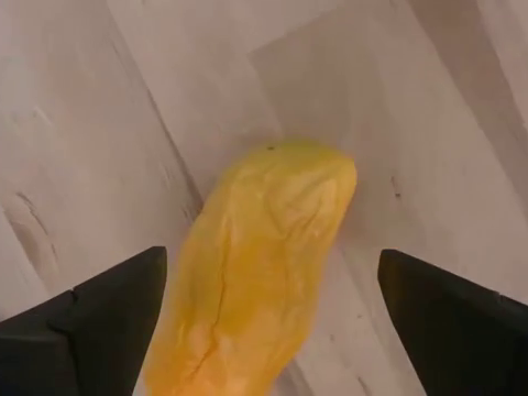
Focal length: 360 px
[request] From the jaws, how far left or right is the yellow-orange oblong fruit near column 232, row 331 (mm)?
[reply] 15mm left
